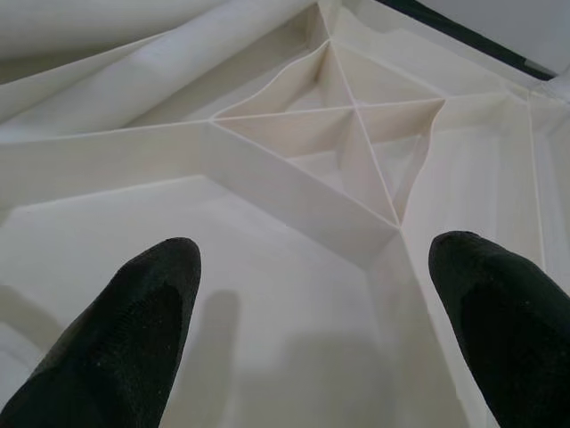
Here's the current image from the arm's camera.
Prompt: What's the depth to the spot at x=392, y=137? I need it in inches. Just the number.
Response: 9.5

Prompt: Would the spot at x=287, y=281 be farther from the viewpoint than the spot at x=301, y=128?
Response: No

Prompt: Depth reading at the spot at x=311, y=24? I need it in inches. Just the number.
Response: 10.8

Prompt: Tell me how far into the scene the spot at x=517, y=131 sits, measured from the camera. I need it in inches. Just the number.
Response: 11.5

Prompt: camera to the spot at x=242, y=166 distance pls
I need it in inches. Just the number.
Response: 6.9

